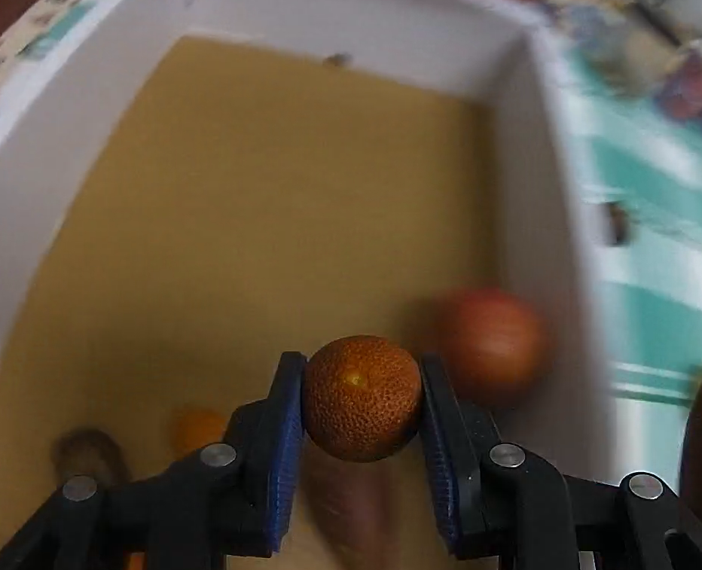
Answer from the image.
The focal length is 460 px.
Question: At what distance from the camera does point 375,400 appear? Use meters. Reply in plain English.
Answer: In this image, the depth of point 375,400 is roughly 0.103 m.

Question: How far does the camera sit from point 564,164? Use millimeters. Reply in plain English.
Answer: The camera is separated from point 564,164 by 239 mm.

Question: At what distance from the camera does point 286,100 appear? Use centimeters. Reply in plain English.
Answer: Point 286,100 appears at a camera distance of 33.8 cm.

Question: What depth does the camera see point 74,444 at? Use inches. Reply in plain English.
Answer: Point 74,444 has a depth from the camera of 7.2 in.

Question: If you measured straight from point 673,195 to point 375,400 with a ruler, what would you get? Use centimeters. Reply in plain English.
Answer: The direct distance between point 673,195 and point 375,400 works out to 47.9 cm.

